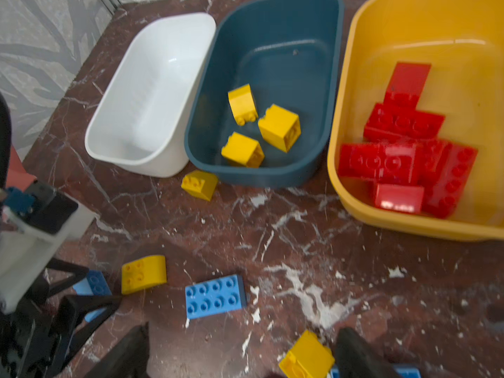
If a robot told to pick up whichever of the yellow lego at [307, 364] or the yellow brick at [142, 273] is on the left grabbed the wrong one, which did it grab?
the yellow lego
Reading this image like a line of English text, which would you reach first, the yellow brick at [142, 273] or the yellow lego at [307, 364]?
the yellow brick
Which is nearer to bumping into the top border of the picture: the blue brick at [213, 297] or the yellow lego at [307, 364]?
the blue brick
